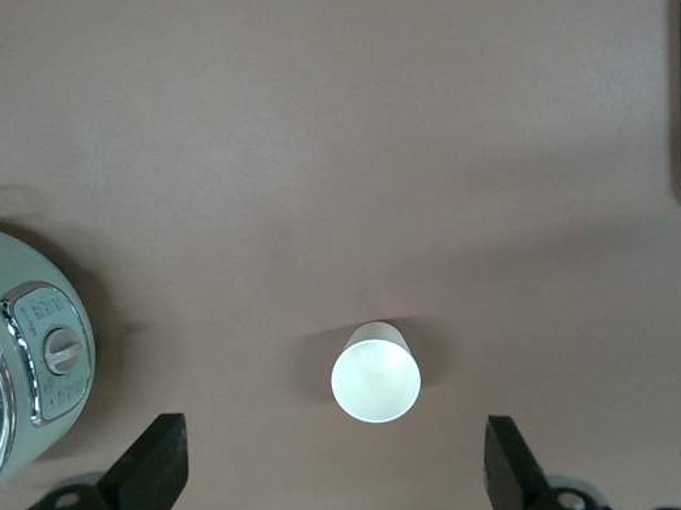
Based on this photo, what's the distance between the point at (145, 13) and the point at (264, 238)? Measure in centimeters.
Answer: 23.5 cm
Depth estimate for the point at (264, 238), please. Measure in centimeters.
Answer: 50.6 cm
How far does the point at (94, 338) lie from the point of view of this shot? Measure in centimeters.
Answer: 53.6 cm
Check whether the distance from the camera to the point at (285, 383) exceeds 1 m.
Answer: no
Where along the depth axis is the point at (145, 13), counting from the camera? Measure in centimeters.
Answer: 47.5 cm
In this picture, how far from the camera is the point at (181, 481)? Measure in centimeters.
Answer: 15.0 cm
